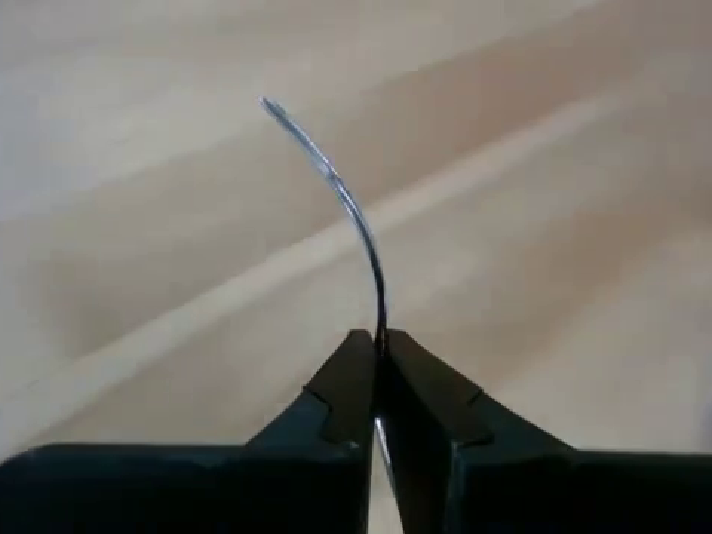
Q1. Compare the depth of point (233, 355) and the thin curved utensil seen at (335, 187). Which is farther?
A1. thin curved utensil seen at (335, 187)

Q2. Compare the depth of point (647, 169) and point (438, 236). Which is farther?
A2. point (647, 169)

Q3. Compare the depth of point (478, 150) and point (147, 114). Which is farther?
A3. point (478, 150)

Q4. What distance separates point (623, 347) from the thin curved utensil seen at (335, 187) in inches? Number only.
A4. 6.6

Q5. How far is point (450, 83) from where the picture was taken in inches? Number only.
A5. 9.1

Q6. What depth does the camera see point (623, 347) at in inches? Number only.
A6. 9.7

